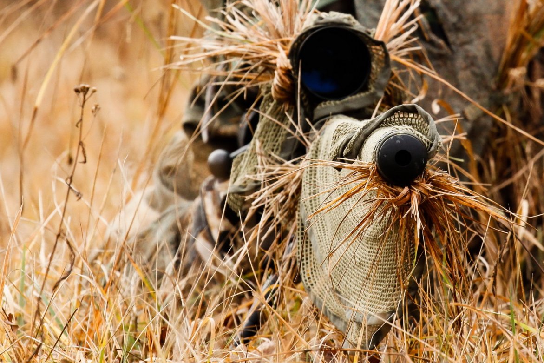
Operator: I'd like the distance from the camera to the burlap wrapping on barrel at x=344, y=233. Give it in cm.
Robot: 87.8
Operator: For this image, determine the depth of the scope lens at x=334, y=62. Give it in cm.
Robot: 93.2
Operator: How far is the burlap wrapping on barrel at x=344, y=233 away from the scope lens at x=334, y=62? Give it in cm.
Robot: 13.6
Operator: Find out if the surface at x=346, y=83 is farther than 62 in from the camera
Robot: No.
